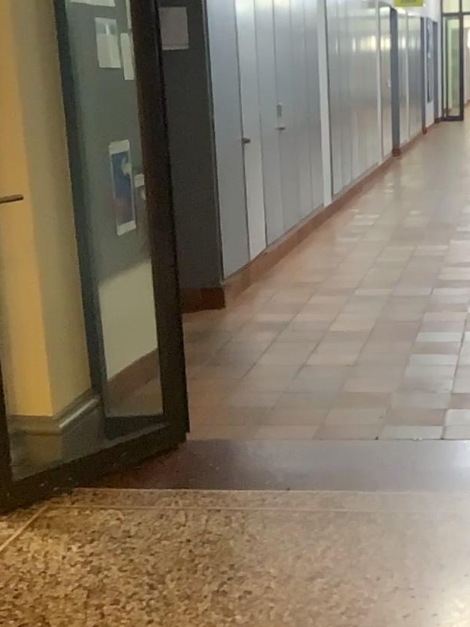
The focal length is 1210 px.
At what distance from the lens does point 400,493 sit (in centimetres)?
402

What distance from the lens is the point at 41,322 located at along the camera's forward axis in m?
4.52

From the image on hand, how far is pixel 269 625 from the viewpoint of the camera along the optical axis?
3167 mm

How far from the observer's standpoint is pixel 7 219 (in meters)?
4.31

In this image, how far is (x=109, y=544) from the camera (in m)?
3.78

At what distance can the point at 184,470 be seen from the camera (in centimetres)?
437

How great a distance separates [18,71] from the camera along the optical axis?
14.0 ft

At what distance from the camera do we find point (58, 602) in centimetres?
339
